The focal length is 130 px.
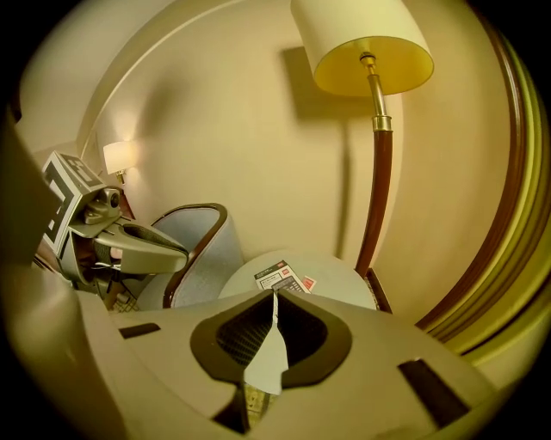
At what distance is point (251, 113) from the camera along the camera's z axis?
548mm

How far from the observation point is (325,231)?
82.2cm

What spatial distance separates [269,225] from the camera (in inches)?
33.84

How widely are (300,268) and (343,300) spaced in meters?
0.180

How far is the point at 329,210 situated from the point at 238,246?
0.598 meters

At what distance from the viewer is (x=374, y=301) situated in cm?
74.3

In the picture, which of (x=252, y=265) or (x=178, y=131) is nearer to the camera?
(x=252, y=265)

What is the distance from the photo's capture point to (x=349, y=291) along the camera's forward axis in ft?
1.154

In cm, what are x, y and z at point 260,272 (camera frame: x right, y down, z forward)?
(-5.5, 17.6, 43.5)

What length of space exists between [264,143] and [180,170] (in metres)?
0.624

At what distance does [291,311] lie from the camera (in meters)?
0.083

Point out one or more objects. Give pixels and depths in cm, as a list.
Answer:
- card [282,277]: 39.4 cm

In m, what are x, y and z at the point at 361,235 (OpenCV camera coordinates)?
(0.582, 0.084, 0.793)

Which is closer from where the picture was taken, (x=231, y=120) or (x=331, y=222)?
(x=231, y=120)

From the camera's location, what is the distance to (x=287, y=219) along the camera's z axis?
819mm

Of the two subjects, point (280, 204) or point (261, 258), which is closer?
point (261, 258)

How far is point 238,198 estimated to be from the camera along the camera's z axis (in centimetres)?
79.5

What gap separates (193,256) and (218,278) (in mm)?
171
